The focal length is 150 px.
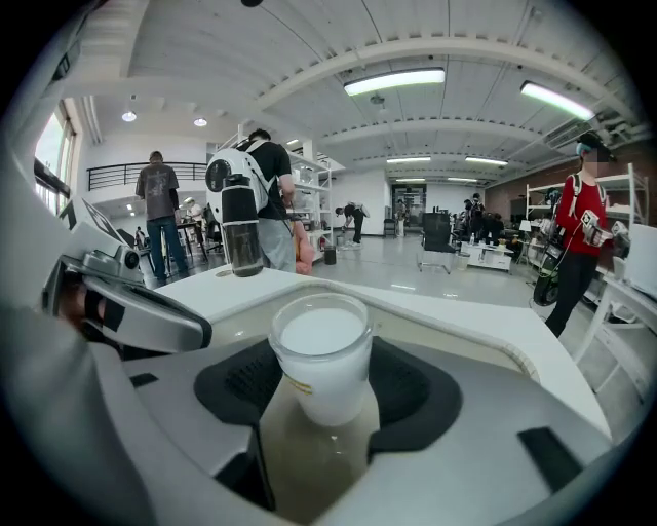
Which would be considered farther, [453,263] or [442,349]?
[453,263]

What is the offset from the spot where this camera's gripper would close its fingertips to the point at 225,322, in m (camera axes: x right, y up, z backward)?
(-0.144, -0.036, -0.090)

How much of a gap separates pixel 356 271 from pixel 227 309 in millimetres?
2446

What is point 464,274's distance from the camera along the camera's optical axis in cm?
211.1

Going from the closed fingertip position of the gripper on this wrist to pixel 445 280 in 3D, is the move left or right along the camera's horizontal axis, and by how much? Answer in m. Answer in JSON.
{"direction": "right", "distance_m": 1.753}

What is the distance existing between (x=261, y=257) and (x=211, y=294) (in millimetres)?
160

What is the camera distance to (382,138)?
320.0 centimetres

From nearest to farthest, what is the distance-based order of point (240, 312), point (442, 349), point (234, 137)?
point (442, 349) < point (240, 312) < point (234, 137)

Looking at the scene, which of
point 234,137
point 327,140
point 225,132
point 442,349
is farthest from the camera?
point 225,132

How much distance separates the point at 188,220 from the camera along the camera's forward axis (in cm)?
220.0

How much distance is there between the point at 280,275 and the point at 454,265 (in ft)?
10.801

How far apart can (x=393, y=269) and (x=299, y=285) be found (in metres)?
2.560

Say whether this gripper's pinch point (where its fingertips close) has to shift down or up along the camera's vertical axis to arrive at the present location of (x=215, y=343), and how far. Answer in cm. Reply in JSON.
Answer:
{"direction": "down", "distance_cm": 4.9}

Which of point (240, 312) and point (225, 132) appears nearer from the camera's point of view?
point (240, 312)

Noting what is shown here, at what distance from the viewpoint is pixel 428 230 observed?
238.1 centimetres

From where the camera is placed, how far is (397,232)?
556.7 centimetres

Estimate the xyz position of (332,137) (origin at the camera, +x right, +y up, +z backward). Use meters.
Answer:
(0.104, 3.040, -3.203)

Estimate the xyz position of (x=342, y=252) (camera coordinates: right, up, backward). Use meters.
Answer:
(0.362, 0.237, -3.858)

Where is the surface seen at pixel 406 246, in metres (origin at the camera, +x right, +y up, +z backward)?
(2.276, 0.456, -4.241)

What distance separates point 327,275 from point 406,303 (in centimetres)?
224.9

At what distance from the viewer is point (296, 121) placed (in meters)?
2.521

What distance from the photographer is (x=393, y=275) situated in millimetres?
2317

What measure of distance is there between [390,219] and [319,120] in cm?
395.8

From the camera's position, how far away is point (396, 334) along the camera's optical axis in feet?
0.558

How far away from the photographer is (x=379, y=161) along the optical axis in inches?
177.79

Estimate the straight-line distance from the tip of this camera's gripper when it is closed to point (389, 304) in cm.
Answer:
15.3

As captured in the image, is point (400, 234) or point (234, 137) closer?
point (234, 137)
